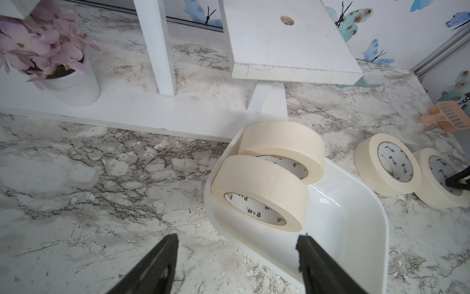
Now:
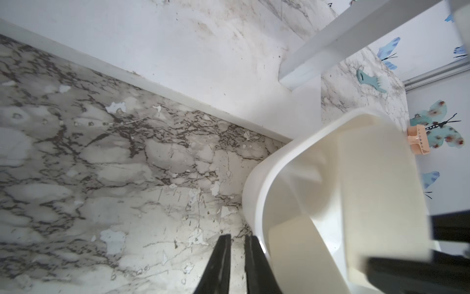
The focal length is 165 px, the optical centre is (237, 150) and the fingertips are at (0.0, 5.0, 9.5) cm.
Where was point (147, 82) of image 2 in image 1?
[169, 131]
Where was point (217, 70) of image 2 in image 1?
[204, 116]
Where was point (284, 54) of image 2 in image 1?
[250, 93]
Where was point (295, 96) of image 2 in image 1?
[262, 116]
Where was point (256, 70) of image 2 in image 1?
[229, 108]
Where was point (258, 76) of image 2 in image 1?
[231, 111]
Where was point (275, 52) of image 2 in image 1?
[242, 94]
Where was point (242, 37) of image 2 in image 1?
[218, 94]
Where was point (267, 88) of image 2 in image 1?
[238, 116]
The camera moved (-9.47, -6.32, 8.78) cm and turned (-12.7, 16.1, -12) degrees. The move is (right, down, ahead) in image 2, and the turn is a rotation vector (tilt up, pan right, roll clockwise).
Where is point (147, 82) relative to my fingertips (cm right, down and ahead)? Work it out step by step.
Same point in image 1: (169, 131)
Lens distortion: small
With the camera's turn undone = (169, 131) rotated by (12.7, -16.1, 12) degrees = (110, 62)
Disparity in x = 110 - 147 = -37 px
Pixels from centre = 110 - 237 = -127 px
Depth = (focal length * move right - pixels from centre * move ahead) / disparity = (165 * (-9.47) - (-127) * 8.78) / (-37) = (-1562.55 - (-1115.06)) / (-37) = -447.49 / (-37) = 12.1 cm
Right of the camera: about -6.6 cm
Down from the camera: about -4.7 cm
Offset = (right, down, depth) - fingertips = (-6.6, -4.7, 12.1) - (0.0, 5.0, 9.5) = (-6.6, -9.7, 2.6) cm
Between the fingers? no
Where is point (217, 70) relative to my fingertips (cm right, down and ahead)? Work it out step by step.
Same point in image 1: (204, 116)
Lens distortion: small
With the camera's turn undone = (204, 116) rotated by (12.7, -16.1, 12) degrees = (160, 57)
Disparity in x = 160 - 217 = -57 px
Pixels from centre = 160 - 237 = -77 px
Depth = (focal length * move right - pixels from centre * move ahead) / disparity = (165 * (-9.47) - (-77) * 8.78) / (-57) = (-1562.55 - (-676.06)) / (-57) = -886.49 / (-57) = 15.6 cm
Right of the camera: about -1.8 cm
Down from the camera: about -7.0 cm
Offset = (right, down, depth) - fingertips = (-1.8, -7.0, 15.6) - (0.0, 5.0, 9.5) = (-1.8, -12.0, 6.1) cm
Between the fingers? no
